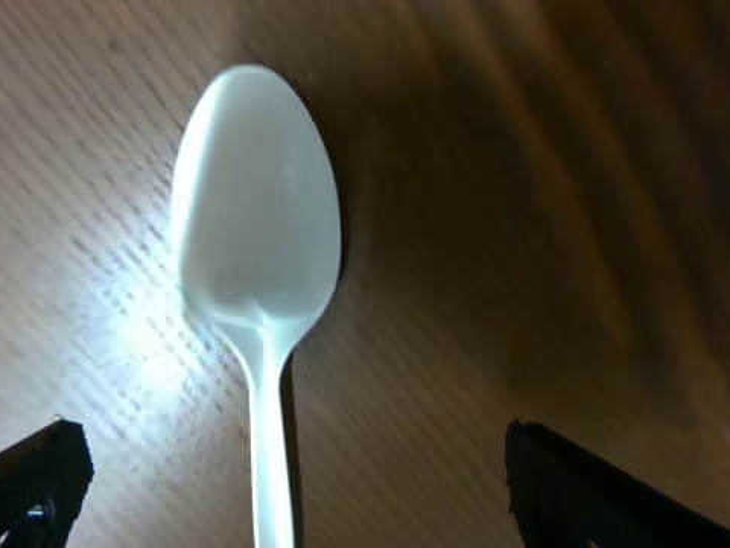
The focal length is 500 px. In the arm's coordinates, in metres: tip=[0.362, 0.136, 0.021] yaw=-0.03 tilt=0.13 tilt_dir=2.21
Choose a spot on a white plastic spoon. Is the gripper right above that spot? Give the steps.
White plastic spoon: at (254, 197)
Where the gripper would land: (297, 365)
Error right in the image ≈ -0.009 m
Error up in the image ≈ 0.043 m
Image right, in the arm's axes = (cos(yaw), sin(yaw)) = (cos(-0.03), sin(-0.03)) = (1.000, -0.030)
Image up, in the arm's axes = (-sin(yaw), cos(yaw)) = (0.030, 1.000)
Move = error right × image right + error up × image up = -0.009 × (1.000, -0.030) + 0.043 × (0.030, 1.000) = (-0.008, 0.043) m
Target = tip + move = (0.362, 0.136) + (-0.008, 0.043) = (0.354, 0.179) m
Distance to move = √((-0.008)² + 0.043²) = 0.044 m
Lined up (within 0.02 m)? 0.044 ≥ 0.02, so no
